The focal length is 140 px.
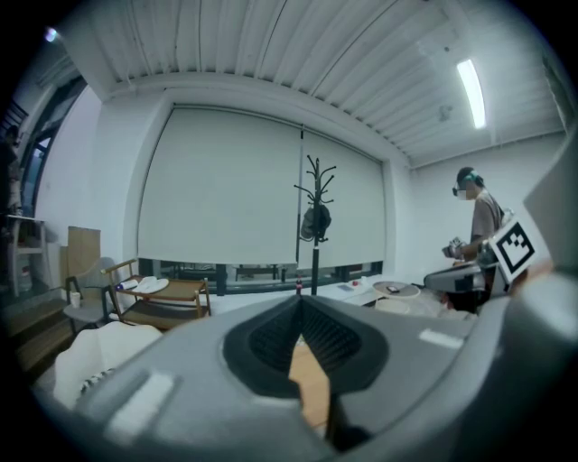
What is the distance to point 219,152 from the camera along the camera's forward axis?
119.8cm

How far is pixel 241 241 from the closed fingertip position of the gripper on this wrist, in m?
1.30

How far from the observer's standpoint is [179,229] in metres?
1.05

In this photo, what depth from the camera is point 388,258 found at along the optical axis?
6.872ft

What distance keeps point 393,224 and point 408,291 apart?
120.3 centimetres

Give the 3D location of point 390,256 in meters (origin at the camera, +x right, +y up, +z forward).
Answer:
(1.651, -0.519, 2.063)

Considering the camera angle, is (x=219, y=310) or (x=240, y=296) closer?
(x=219, y=310)

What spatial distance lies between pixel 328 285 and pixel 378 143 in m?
2.37

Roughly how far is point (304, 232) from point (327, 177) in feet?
3.18

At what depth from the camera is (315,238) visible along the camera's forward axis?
105.1 centimetres

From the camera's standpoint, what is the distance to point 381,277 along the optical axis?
6.641ft

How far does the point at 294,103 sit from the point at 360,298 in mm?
2620

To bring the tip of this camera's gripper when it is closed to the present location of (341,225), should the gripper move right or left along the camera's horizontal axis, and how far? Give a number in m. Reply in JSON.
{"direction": "right", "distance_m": 0.613}

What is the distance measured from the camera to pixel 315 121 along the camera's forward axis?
59.52 inches

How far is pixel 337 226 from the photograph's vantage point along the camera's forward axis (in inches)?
68.64

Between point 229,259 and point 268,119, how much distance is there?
66.53 inches

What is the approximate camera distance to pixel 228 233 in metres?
1.24

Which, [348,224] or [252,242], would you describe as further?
[348,224]

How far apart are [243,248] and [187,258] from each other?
55.9 cm

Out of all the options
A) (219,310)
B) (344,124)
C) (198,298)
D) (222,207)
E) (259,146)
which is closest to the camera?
(198,298)

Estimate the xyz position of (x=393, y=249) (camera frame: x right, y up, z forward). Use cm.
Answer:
(167.8, -38.8, 203.4)

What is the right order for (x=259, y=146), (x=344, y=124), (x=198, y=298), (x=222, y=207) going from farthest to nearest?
1. (x=344, y=124)
2. (x=259, y=146)
3. (x=222, y=207)
4. (x=198, y=298)

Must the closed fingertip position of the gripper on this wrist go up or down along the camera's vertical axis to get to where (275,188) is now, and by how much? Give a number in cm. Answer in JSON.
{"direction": "up", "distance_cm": 47.9}

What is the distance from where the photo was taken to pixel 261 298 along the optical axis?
4.322ft

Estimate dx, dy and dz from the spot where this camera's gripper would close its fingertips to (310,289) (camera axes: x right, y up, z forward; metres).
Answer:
(0.176, -0.734, 1.512)

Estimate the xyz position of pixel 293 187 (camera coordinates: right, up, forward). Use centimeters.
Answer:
(-2.9, 45.7, 151.9)
